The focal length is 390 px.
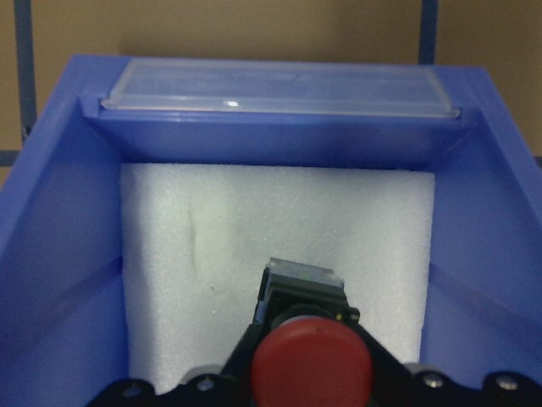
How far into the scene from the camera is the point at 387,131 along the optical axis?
19.5 cm

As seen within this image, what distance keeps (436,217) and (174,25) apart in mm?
195

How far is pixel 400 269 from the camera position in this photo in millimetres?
235

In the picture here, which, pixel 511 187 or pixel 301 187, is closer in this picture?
pixel 511 187

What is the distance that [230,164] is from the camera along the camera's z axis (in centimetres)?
23.0

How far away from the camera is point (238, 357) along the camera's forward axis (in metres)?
0.128

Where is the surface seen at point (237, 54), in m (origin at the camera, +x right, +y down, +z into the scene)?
(-0.023, -0.092, 0.243)

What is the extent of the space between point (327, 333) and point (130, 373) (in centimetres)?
16.2

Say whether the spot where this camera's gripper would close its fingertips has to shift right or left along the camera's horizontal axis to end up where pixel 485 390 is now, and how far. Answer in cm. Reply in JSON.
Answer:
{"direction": "right", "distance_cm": 4.4}

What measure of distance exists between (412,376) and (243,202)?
139mm

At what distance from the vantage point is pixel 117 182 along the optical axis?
0.735 ft

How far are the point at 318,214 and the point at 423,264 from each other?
0.071m

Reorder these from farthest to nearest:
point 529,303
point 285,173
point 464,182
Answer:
point 285,173
point 464,182
point 529,303

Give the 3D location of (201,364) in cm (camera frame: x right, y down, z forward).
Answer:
(-4.4, 9.8, 23.7)

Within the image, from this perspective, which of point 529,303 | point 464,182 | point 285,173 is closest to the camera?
point 529,303

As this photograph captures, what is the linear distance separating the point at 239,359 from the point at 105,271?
0.120m

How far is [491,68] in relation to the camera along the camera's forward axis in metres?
0.245

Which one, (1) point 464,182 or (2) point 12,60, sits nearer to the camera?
(1) point 464,182

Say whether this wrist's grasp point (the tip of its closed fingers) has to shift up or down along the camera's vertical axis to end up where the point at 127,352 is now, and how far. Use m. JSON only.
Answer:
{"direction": "down", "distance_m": 0.031}

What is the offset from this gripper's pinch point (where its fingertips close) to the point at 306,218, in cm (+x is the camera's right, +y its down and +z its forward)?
(0.7, -4.9, 6.9)

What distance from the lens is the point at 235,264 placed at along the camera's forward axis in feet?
0.754

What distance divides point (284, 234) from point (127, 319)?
0.107 m

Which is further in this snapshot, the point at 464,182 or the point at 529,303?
the point at 464,182

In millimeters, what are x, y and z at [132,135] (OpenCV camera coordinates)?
(-74, -35, 203)

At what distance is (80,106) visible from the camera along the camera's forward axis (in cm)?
19.0

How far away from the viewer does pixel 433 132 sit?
0.196 meters

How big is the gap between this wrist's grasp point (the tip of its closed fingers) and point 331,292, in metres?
0.025
